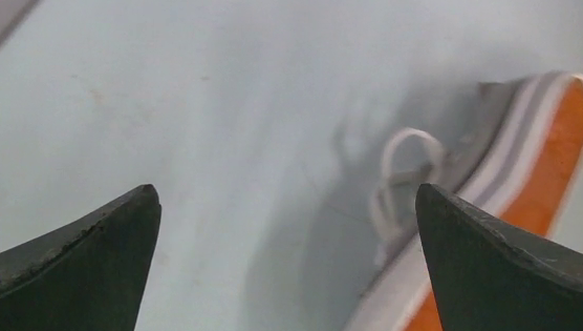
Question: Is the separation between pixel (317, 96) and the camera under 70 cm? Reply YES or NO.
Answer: YES

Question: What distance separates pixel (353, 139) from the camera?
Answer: 31 cm

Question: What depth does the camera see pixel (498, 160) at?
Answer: 25 cm

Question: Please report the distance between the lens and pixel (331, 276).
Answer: 27 cm

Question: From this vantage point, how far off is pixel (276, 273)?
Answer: 27 cm

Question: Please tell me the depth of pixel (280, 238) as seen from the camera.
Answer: 28 cm

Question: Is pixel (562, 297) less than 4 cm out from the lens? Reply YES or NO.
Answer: NO

